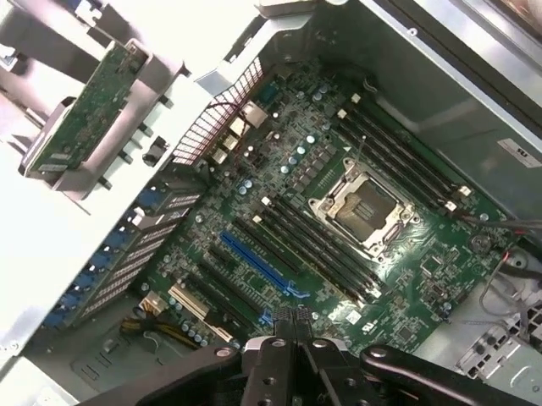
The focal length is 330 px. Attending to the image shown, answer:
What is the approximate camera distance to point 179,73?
0.374 metres

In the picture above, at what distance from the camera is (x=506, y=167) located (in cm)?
26.6

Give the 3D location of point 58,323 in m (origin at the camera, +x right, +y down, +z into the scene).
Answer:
(-0.170, 0.093, 0.264)

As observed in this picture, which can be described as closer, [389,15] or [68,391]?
[389,15]

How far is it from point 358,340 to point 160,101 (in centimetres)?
34.6

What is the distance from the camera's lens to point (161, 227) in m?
0.308

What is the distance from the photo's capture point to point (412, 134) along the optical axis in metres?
0.344

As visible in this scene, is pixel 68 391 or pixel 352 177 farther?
pixel 352 177

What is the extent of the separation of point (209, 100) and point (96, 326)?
0.762 feet

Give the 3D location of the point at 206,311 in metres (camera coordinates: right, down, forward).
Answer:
(-0.069, 0.114, 0.361)

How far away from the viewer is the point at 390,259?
0.354 m

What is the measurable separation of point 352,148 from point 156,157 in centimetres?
21.2

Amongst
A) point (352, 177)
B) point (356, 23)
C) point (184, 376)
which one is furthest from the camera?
point (352, 177)

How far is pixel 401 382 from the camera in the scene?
0.286 feet

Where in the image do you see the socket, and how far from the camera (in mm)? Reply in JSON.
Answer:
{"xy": [364, 208], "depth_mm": 351}

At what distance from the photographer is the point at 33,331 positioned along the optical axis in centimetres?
22.5

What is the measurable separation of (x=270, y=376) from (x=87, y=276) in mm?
219

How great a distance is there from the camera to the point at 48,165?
32.8 cm
